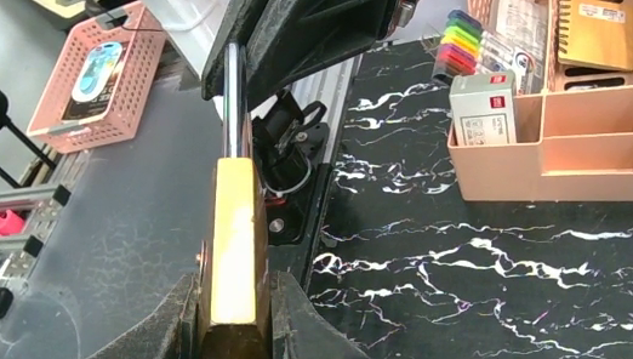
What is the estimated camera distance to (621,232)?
510 millimetres

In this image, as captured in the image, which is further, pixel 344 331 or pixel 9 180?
pixel 9 180

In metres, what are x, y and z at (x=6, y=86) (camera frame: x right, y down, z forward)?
(-1.433, -0.432, 2.332)

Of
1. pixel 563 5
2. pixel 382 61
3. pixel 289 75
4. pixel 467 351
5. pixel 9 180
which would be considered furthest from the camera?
pixel 9 180

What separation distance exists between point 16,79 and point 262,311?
8.925 feet

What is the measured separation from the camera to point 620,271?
48.7 centimetres

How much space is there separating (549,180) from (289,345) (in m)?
0.502

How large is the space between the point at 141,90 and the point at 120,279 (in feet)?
1.328

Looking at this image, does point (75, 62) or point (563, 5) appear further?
point (75, 62)

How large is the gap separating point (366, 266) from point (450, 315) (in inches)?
4.29

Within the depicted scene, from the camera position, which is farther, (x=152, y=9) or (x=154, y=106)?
(x=154, y=106)

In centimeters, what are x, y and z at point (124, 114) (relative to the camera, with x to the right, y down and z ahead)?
(-34.7, -11.7, 92.9)

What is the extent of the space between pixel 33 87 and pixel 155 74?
176.3cm

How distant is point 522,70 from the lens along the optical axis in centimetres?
60.9

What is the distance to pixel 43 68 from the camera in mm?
2519

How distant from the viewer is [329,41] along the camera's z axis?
22.3 centimetres

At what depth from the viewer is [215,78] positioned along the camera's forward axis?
187 mm

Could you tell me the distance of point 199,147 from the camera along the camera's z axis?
2.786ft

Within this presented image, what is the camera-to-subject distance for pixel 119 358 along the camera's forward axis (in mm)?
79

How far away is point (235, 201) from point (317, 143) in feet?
2.029

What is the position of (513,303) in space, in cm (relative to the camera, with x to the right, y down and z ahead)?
(18.3, 11.7, 50.3)

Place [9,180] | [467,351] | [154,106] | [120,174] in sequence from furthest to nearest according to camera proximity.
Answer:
[9,180] > [154,106] > [120,174] > [467,351]

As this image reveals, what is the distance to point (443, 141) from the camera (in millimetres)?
661
